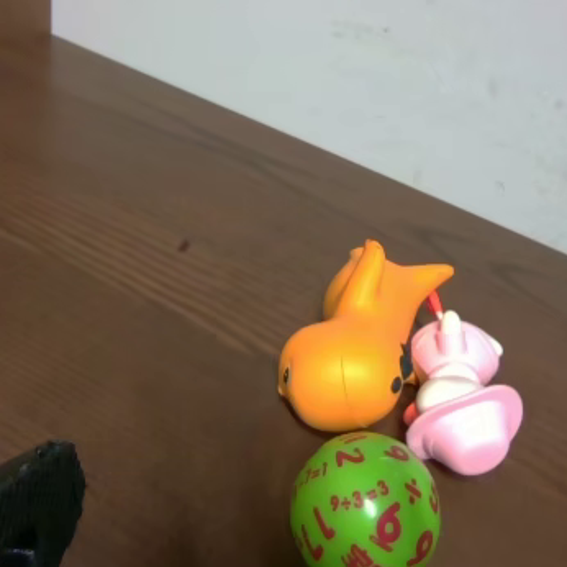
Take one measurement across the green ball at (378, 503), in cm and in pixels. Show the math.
True size ~ 6.2 cm
Opposite edges: (292, 505), (437, 502)
Size in the image = sqrt((437 - 292)**2 + (505 - 502)**2) = 145 px
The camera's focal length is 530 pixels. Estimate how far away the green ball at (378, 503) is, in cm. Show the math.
Depth = focal length * true size / size in the image = 530 * 6.2 / 145 = 22.7 cm
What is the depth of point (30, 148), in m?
0.451
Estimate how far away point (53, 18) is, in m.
0.660
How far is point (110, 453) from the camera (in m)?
0.261
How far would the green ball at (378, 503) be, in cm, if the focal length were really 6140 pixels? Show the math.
Depth = focal length * true size / size in the image = 6140 * 6.2 / 145 = 262.5 cm
